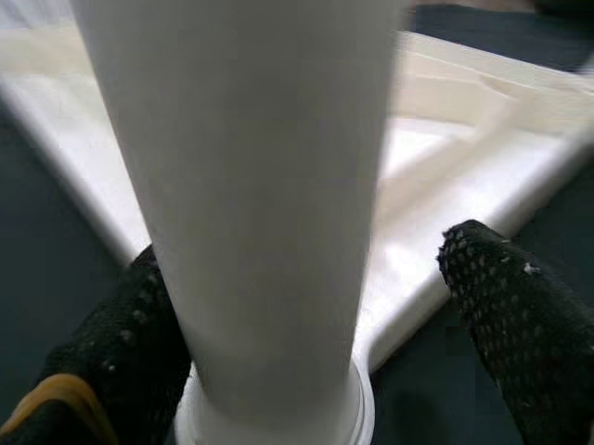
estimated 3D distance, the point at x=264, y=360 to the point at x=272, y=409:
16 mm
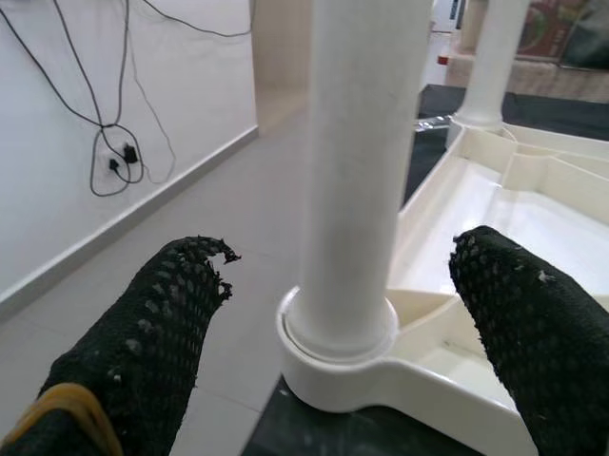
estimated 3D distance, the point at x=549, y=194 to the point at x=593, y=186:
31 mm
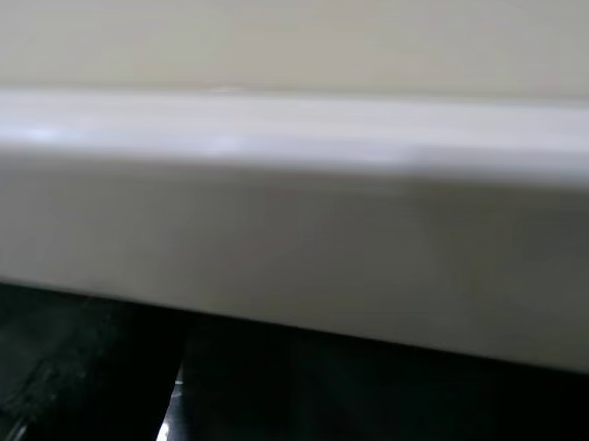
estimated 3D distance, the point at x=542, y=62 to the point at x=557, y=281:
42 mm
